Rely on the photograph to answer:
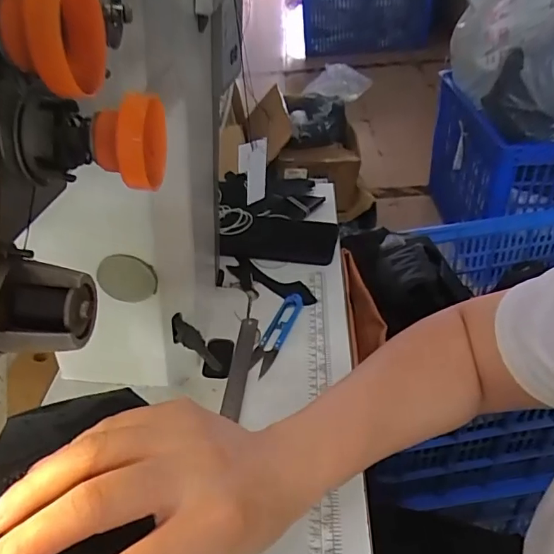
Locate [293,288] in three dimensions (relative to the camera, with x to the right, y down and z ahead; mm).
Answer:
(20, 14, 592)

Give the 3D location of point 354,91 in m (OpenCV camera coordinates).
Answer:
(0.302, -0.717, 1.891)

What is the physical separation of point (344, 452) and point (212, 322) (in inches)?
10.99

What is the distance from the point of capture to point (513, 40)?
4.784 feet

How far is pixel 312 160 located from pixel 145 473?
1589 millimetres

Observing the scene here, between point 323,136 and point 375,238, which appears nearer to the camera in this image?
point 375,238

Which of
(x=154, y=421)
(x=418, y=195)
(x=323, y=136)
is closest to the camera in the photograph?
(x=154, y=421)

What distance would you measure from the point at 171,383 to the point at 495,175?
1.371 metres

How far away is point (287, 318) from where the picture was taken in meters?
0.546

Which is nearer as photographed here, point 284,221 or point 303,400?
point 303,400

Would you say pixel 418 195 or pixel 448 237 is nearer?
pixel 448 237

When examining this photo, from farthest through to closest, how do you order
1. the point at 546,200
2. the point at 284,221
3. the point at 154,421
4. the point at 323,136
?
the point at 323,136
the point at 546,200
the point at 284,221
the point at 154,421

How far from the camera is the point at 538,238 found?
104.0cm

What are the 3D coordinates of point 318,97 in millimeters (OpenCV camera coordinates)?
(158, -686, 1866)

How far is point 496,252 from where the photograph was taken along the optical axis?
1.043 m

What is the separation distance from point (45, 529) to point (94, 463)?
3.0 cm

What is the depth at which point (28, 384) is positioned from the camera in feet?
1.563

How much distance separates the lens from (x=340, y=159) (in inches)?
67.50

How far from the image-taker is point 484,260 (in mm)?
1050

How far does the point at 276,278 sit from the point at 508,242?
2.130 ft

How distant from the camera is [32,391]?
472 millimetres

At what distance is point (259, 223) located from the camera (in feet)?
2.246

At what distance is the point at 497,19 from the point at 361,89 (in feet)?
1.675
